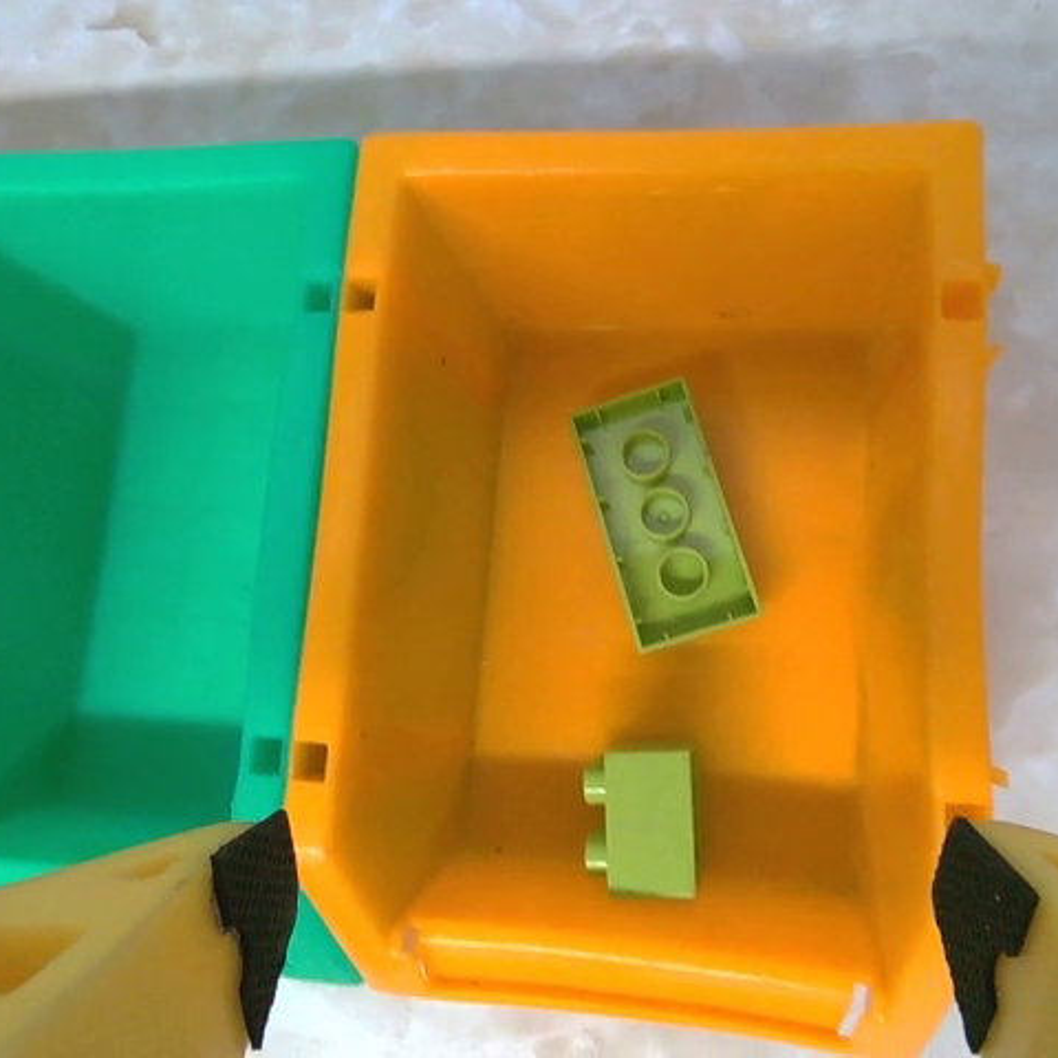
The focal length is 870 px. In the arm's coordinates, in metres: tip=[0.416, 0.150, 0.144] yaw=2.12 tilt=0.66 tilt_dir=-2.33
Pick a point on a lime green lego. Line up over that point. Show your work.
Lime green lego: at (682, 571)
Where the gripper would land: (698, 779)
Gap right in the picture ≈ -0.004 m
Gap up in the picture ≈ 0.048 m
Picture right, in the arm's axes = (cos(yaw), sin(yaw)) = (cos(2.12), sin(2.12)) = (-0.522, 0.853)
Picture up, in the arm's axes = (-sin(yaw), cos(yaw)) = (-0.853, -0.522)
Move = gap right · picture right + gap up · picture up = -0.004 · (-0.522, 0.853) + 0.048 · (-0.853, -0.522) = (-0.039, -0.028) m
Target = tip + move = (0.416, 0.150) + (-0.039, -0.028) = (0.377, 0.122) m
Distance to move = √((-0.039)² + (-0.028)²) = 0.048 m
Lined up before the move (within 0.02 m)? 0.048 ≥ 0.02, so no
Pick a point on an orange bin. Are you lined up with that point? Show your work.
Orange bin: at (799, 274)
Where the gripper would land: (698, 779)
Gap right in the picture ≈ 0.027 m
Gap up in the picture ≈ 0.113 m
Picture right, in the arm's axes = (cos(yaw), sin(yaw)) = (cos(2.12), sin(2.12)) = (-0.522, 0.853)
Picture up, in the arm's axes = (-sin(yaw), cos(yaw)) = (-0.853, -0.522)
Move = gap right · picture right + gap up · picture up = 0.027 · (-0.522, 0.853) + 0.113 · (-0.853, -0.522) = (-0.110, -0.036) m
Target = tip + move = (0.416, 0.150) + (-0.110, -0.036) = (0.306, 0.114) m
Distance to move = √((-0.110)² + (-0.036)²) = 0.116 m
Lined up (within 0.02 m)? 0.116 ≥ 0.02, so no
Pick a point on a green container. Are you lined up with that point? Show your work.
Green container: at (117, 320)
Where the gripper would land: (698, 779)
Gap right in the picture ≈ -0.171 m
Gap up in the picture ≈ 0.129 m
Picture right, in the arm's axes = (cos(yaw), sin(yaw)) = (cos(2.12), sin(2.12)) = (-0.522, 0.853)
Picture up, in the arm's axes = (-sin(yaw), cos(yaw)) = (-0.853, -0.522)
Move = gap right · picture right + gap up · picture up = -0.171 · (-0.522, 0.853) + 0.129 · (-0.853, -0.522) = (-0.021, -0.213) m
Target = tip + move = (0.416, 0.150) + (-0.021, -0.213) = (0.395, -0.063) m
Distance to move = √((-0.021)² + (-0.213)²) = 0.214 m
Lined up (within 0.02 m)? 0.214 ≥ 0.02, so no
